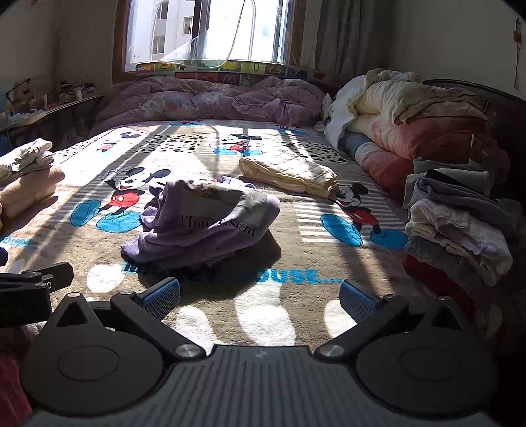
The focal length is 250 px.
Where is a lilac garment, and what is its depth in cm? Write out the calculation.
Pixel: (198, 221)
Endpoints: (198, 263), (203, 181)
Apparent size = sqrt((203 - 198)**2 + (263 - 181)**2) = 82 px
True size ~ 13.6 cm
Distance from the camera = focal length * true size / apparent size = 250 * 13.6 / 82 = 41.5 cm
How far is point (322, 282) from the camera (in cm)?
38.4
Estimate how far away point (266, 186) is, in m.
0.660
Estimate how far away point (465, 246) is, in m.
0.322
